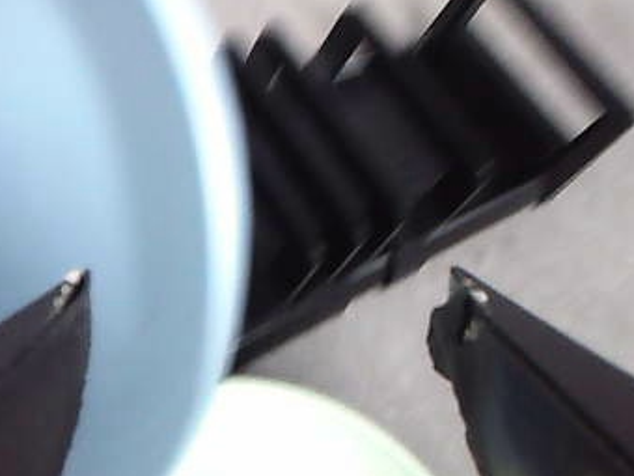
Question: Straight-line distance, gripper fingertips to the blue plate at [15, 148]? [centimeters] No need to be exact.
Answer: Around 17 cm

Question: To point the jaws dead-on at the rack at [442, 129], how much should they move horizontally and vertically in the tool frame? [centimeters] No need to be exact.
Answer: Right 8 cm, down 6 cm

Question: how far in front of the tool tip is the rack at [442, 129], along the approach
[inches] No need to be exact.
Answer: Around 10 in

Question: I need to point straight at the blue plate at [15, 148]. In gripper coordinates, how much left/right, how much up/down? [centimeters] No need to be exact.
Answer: Left 8 cm, down 3 cm

